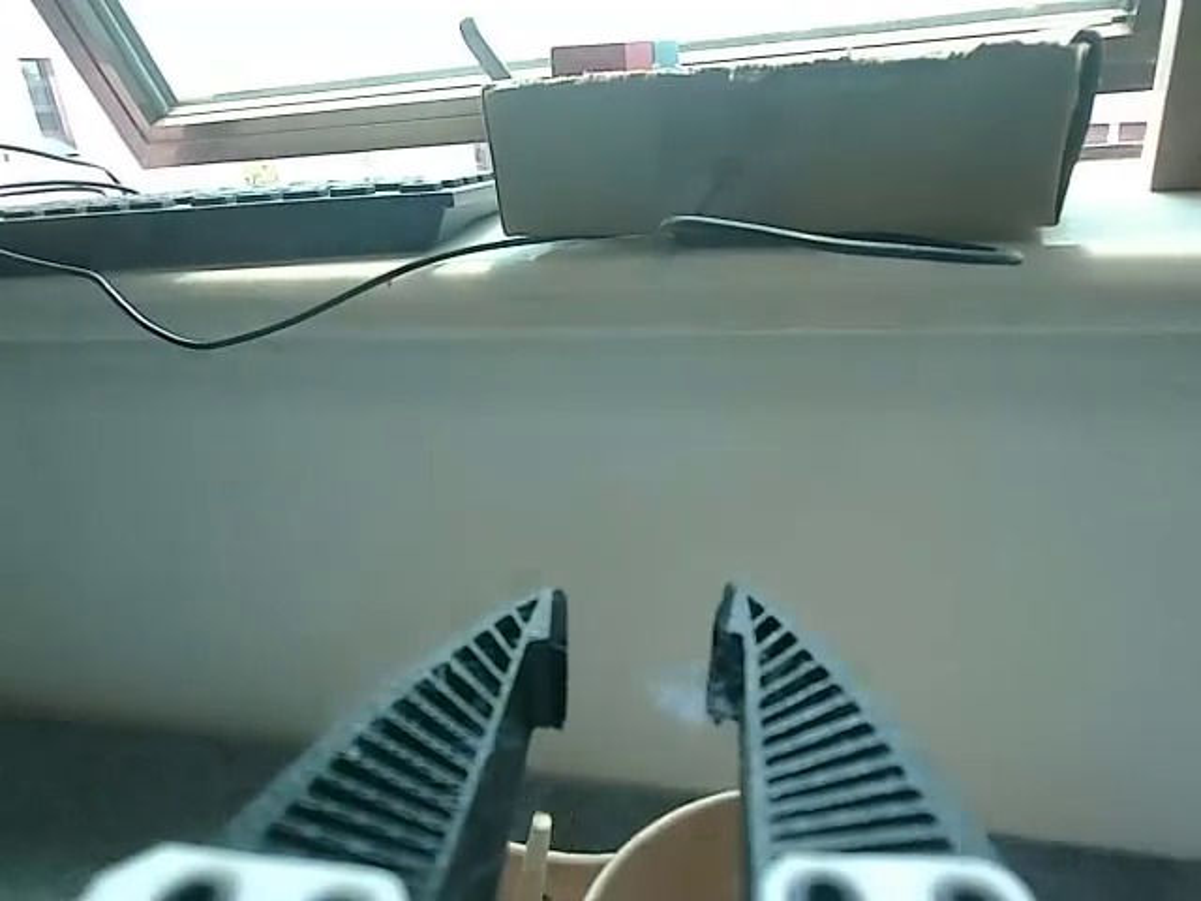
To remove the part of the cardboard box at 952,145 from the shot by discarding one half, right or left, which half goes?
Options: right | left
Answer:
right
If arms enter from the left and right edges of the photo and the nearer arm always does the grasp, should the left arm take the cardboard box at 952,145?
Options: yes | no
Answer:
no
